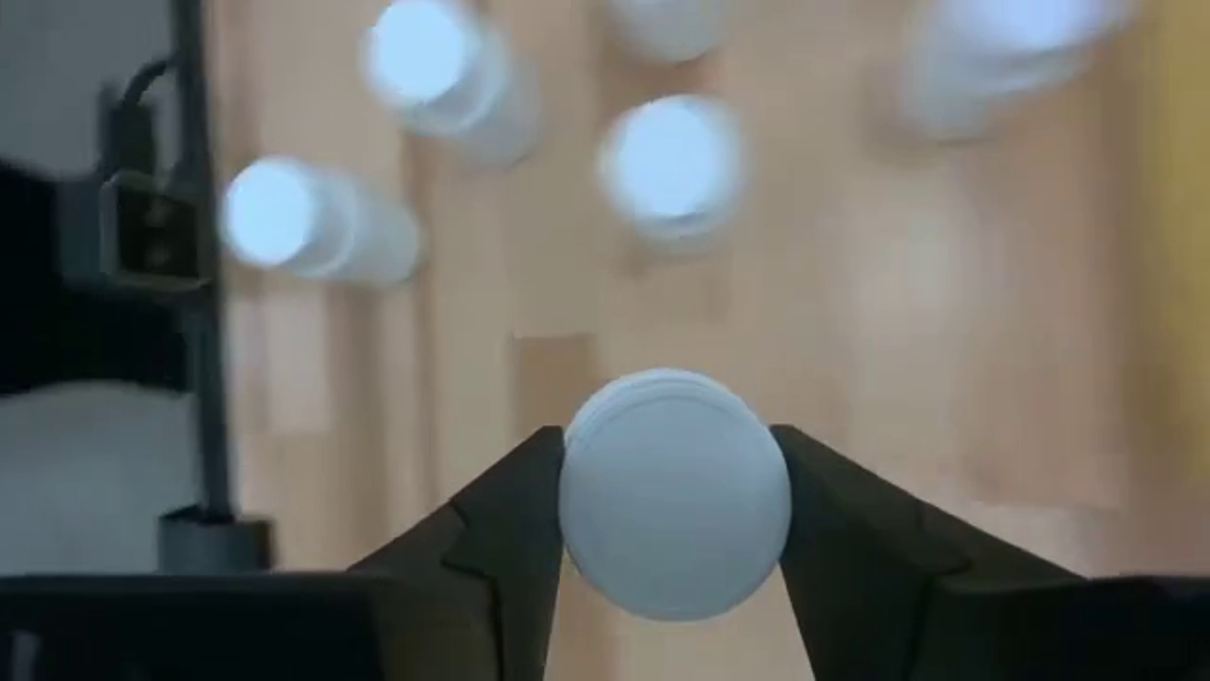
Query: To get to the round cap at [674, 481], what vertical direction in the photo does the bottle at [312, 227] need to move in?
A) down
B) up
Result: A
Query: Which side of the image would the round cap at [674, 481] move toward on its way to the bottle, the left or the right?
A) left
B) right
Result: A
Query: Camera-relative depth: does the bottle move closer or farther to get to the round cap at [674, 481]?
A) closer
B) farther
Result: A
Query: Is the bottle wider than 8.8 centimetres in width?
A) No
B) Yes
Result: A
